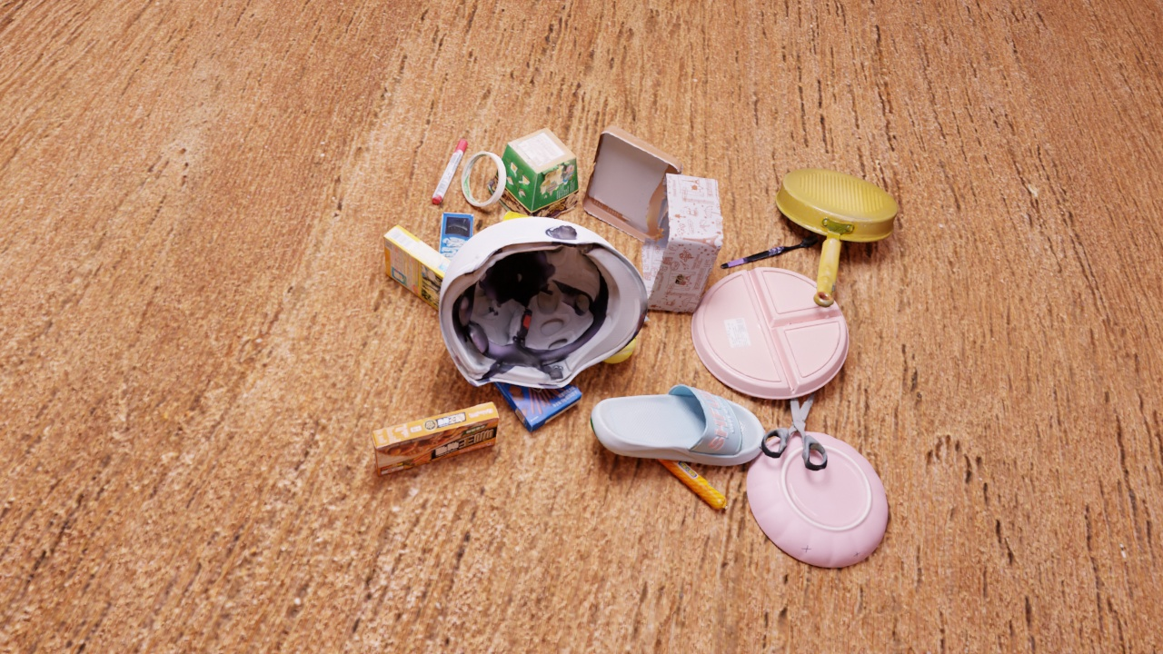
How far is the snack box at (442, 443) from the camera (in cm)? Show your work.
Edges: (374, 454), (498, 423)
Physical size: about 15.9 cm
Size in the image = sqrt((498 - 374)^2 + (454 - 423)^2) = 128 px
Focal length: about 830 px
Depth = focal length * physical size / size in the image = 830 * 15.9 / 128 = 103.1 cm
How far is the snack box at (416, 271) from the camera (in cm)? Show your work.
Edges: (393, 227), (437, 307)
Physical size: about 12.9 cm
Size in the image = sqrt((437 - 393)^2 + (307 - 227)^2) = 91 px
Depth = focal length * physical size / size in the image = 830 * 12.9 / 91 = 117.7 cm
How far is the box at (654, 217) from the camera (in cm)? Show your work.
Edges: (652, 146), (652, 309)
Physical size: about 24.4 cm
Size in the image = 309 - 146 = 163 px
Depth = focal length * physical size / size in the image = 830 * 24.4 / 163 = 124.2 cm
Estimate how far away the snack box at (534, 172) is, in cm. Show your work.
Edges: (541, 128), (541, 216)
Physical size: about 13.8 cm
Size in the image = 216 - 128 = 88 px
Depth = focal length * physical size / size in the image = 830 * 13.8 / 88 = 130.2 cm
